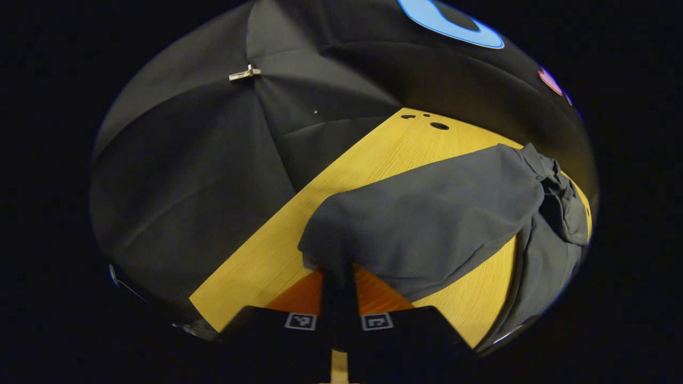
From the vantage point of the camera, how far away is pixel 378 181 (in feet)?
0.741

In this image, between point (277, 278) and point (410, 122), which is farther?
point (410, 122)

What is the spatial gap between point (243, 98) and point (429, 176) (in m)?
0.525

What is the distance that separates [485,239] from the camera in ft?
0.439

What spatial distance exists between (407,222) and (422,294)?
0.273 feet

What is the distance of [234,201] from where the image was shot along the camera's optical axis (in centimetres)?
47.4

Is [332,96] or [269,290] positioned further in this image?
[332,96]

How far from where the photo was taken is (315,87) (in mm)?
428

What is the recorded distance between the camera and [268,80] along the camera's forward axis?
14.49 inches

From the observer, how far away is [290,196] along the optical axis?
0.605 metres

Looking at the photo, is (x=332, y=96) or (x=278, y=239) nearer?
(x=278, y=239)

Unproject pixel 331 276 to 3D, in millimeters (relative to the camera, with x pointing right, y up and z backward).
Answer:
(-9, -73, -125)

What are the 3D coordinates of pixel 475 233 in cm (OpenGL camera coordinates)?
(14.6, -4.6, -14.1)

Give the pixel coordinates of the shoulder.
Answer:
(558, 197)

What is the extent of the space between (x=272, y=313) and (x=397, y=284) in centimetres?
10.3

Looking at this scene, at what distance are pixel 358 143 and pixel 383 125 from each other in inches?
5.04

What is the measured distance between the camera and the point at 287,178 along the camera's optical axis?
0.570 meters

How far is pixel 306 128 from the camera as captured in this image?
0.512m
